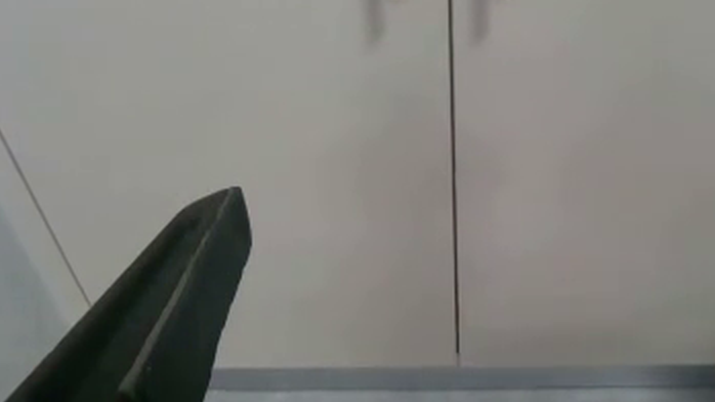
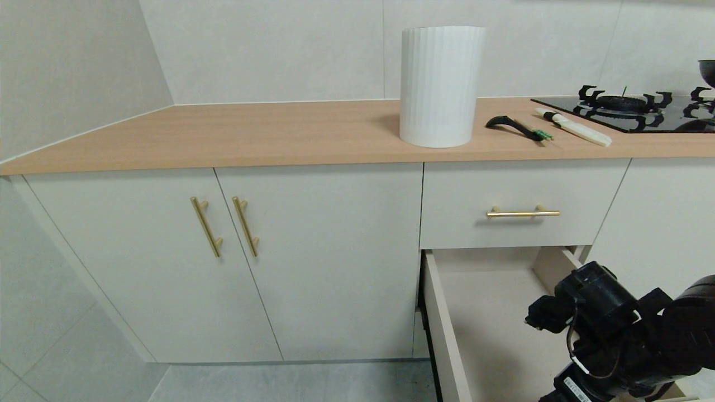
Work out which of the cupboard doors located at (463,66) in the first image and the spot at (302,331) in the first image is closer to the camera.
cupboard doors located at (463,66) in the first image
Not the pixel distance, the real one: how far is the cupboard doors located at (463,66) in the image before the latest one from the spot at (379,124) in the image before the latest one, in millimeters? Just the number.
90
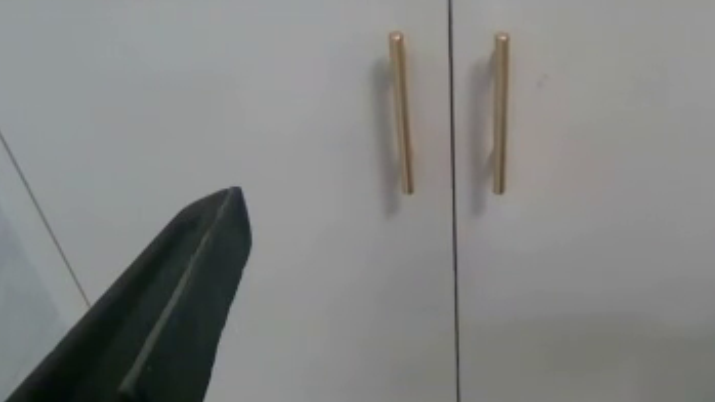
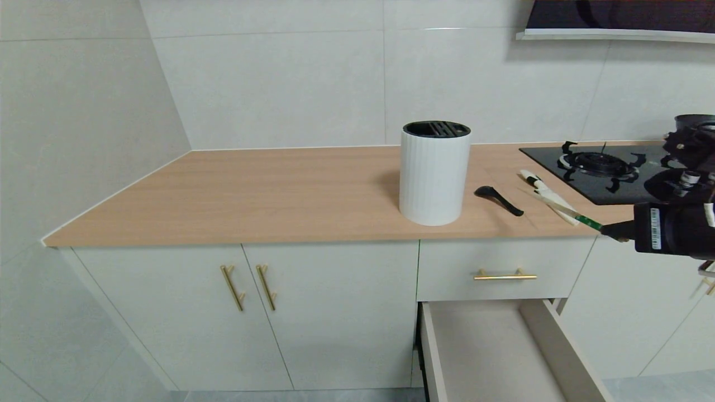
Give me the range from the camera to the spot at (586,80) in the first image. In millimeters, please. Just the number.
545
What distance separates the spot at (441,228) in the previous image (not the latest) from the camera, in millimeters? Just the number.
655
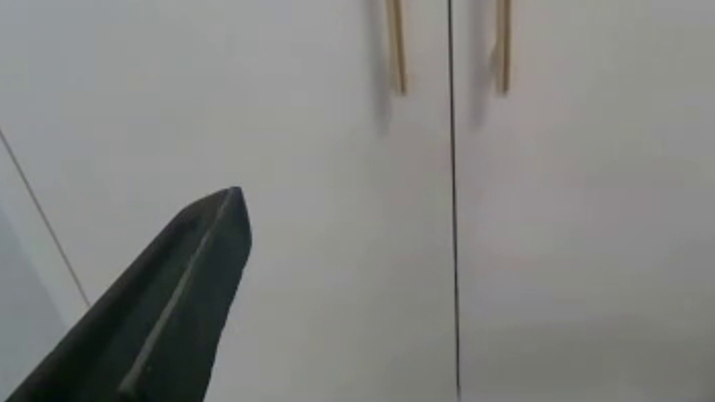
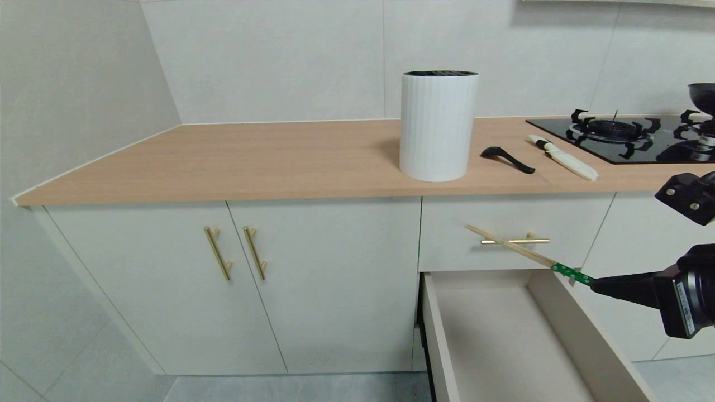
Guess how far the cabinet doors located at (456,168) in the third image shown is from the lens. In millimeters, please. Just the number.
610
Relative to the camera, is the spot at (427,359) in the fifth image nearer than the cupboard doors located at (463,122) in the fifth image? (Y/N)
N
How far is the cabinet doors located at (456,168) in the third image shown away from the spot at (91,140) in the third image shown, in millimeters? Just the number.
326
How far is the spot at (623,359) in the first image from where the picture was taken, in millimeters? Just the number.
744
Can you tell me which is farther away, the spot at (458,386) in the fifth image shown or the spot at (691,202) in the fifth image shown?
spot at (458,386) in the fifth image shown
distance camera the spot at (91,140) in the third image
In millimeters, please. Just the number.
639
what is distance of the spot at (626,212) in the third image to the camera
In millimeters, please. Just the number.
616
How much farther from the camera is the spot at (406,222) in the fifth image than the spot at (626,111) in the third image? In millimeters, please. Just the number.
103
